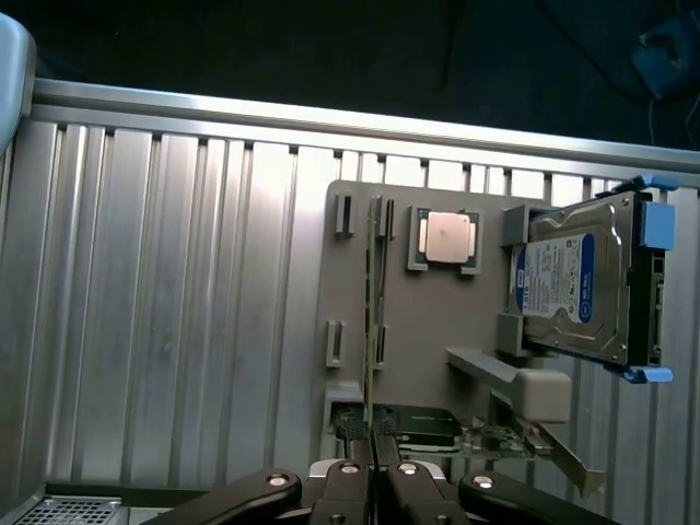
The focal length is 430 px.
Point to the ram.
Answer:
(370, 317)

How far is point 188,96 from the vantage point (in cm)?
37.6

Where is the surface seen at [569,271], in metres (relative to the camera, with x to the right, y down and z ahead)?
(0.153, 0.003, 0.297)

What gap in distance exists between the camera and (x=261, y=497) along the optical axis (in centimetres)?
9.2

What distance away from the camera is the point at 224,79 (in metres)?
1.228

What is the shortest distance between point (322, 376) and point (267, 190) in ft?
0.557

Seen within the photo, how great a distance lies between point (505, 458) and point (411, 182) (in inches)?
9.36

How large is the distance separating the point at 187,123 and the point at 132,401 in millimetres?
245

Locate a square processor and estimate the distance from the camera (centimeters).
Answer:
(448, 237), 37.2 centimeters

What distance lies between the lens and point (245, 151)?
385 millimetres

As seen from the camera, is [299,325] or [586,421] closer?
[299,325]

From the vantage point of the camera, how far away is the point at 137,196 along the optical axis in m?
0.371

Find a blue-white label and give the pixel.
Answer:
(573,283)

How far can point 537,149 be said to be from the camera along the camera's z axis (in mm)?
408

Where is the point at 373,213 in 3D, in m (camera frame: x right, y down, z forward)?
(0.021, -0.047, 0.374)

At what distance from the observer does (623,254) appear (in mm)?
248

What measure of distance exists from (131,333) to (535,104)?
1.330 metres

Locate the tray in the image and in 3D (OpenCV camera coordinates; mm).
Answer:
[421,317], at (64, 44, 381)

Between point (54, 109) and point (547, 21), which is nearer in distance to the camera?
point (54, 109)

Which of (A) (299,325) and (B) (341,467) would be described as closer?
(B) (341,467)

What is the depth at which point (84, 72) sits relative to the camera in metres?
1.198
